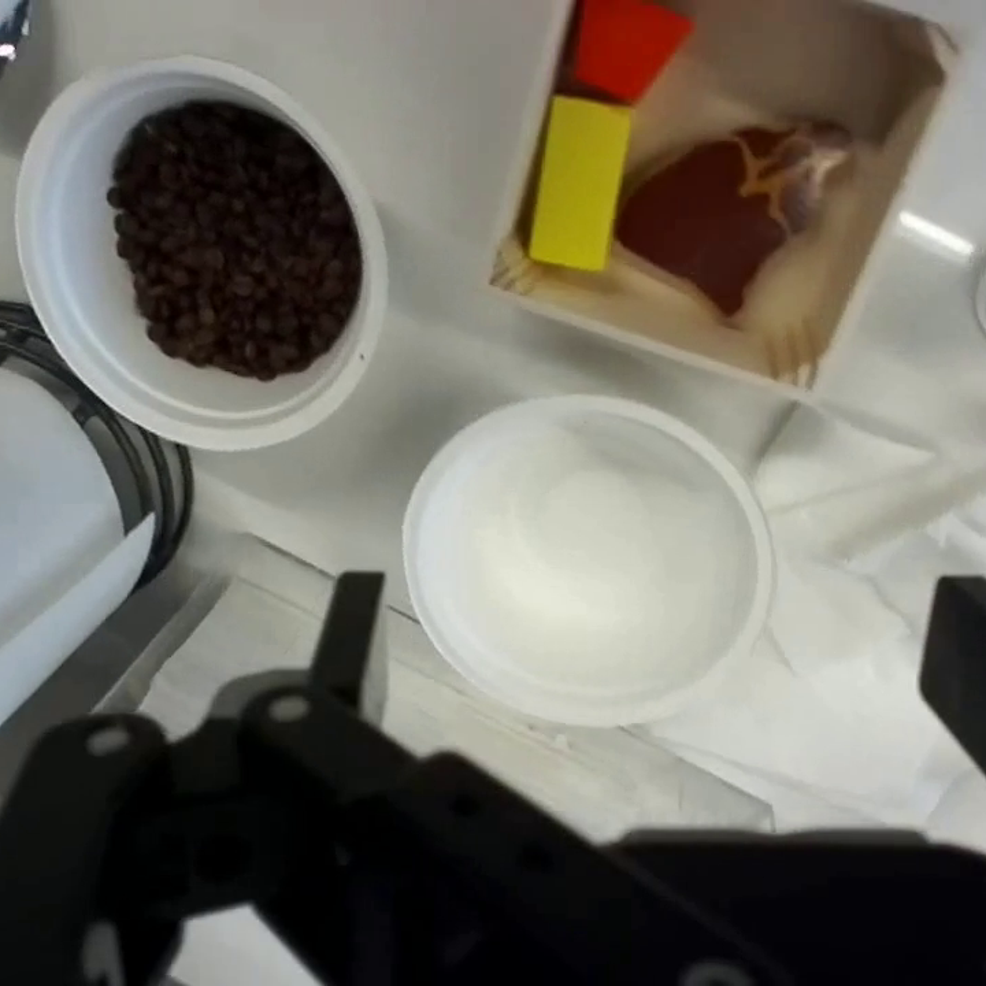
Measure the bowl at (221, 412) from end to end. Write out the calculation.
Actual span ≈ 15.0 cm
Edge pixels: (159, 60), (245, 448)
Apparent span = sqrt((245 - 159)^2 + (448 - 60)^2) = 397 px
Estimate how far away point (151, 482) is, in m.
0.471
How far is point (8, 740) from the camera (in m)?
0.512
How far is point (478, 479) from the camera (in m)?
0.438
